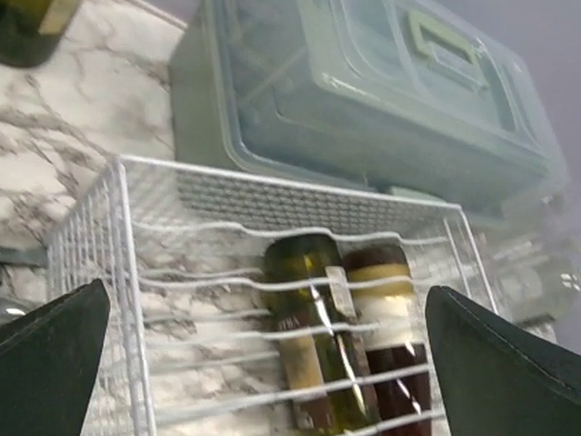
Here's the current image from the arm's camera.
depth at the spot at pixel (130, 367): 29 cm.
the spot at pixel (257, 196) range from camera: 44 cm.
foreground pick, the spot at pixel (410, 20) vs the spot at pixel (42, 215): The spot at pixel (42, 215).
the spot at pixel (278, 0) distance to camera: 44 cm.
